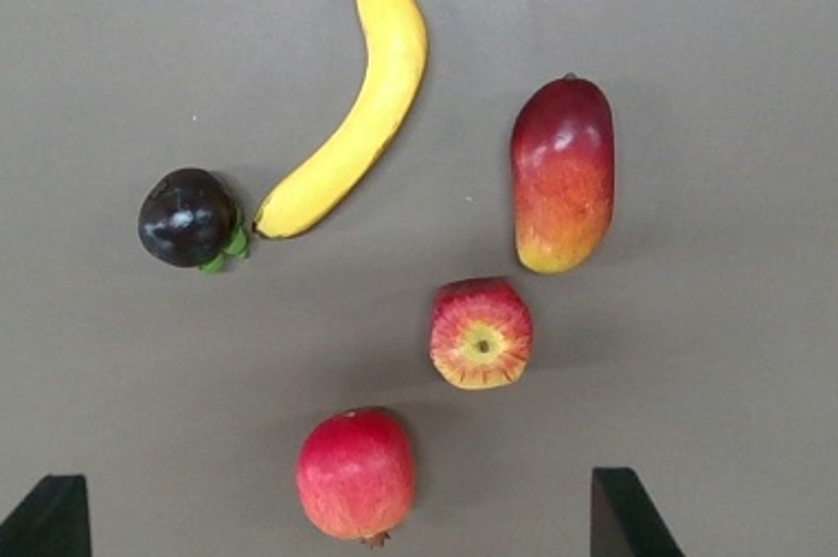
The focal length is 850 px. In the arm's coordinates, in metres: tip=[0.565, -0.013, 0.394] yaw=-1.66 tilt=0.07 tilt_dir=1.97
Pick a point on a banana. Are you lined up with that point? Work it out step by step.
Banana: at (312, 191)
Spot straight below the gripper: (421, 190)
Gap right in the picture ≈ -0.066 m
Gap up in the picture ≈ 0.005 m
Picture right, in the arm's axes = (cos(yaw), sin(yaw)) = (cos(-1.66), sin(-1.66)) = (-0.089, -0.996)
Picture up, in the arm's axes = (-sin(yaw), cos(yaw)) = (0.996, -0.089)
Move = gap right × picture right + gap up × picture up = -0.066 × (-0.089, -0.996) + 0.005 × (0.996, -0.089) = (0.011, 0.065) m
Goal = tip + move = (0.565, -0.013) + (0.011, 0.065) = (0.576, 0.052) m
Distance to move = √(0.011² + 0.065²) = 0.066 m
Lined up (within 0.02 m)? 0.066 ≥ 0.02, so no
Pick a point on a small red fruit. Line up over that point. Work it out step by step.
Small red fruit: at (356, 476)
Spot straight below the gripper: (421, 190)
Gap right in the picture ≈ -0.041 m
Gap up in the picture ≈ -0.168 m
Picture right, in the arm's axes = (cos(yaw), sin(yaw)) = (cos(-1.66), sin(-1.66)) = (-0.089, -0.996)
Picture up, in the arm's axes = (-sin(yaw), cos(yaw)) = (0.996, -0.089)
Move = gap right × picture right + gap up × picture up = -0.041 × (-0.089, -0.996) + (-0.168) × (0.996, -0.089) = (-0.164, 0.056) m
Goal = tip + move = (0.565, -0.013) + (-0.164, 0.056) = (0.401, 0.043) m
Distance to move = √((-0.164)² + 0.056²) = 0.173 m
Lined up before the move (within 0.02 m)? 0.173 ≥ 0.02, so no
